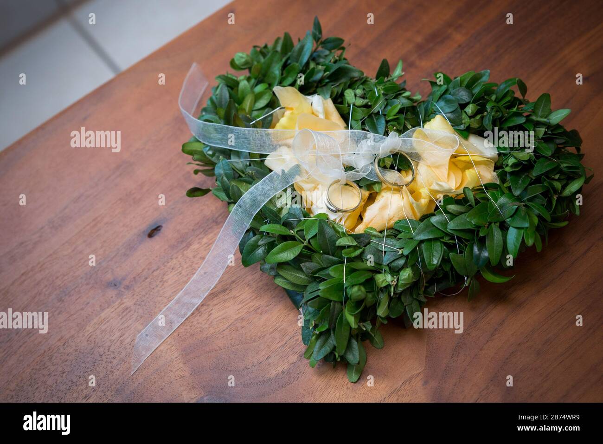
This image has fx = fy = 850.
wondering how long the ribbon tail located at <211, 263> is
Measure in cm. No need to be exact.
14
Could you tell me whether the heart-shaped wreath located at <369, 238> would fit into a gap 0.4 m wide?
Yes
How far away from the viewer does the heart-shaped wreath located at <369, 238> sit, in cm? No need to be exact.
43
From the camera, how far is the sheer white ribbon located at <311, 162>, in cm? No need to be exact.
44
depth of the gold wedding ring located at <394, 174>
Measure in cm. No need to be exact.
44
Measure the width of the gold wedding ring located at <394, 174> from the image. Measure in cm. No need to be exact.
2
